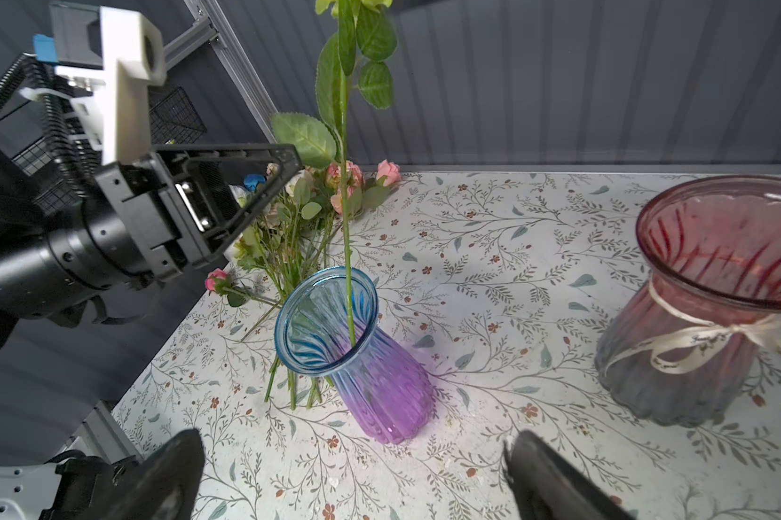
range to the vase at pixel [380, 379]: 31cm
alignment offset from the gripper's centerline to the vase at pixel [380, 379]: 3cm right, 14cm down
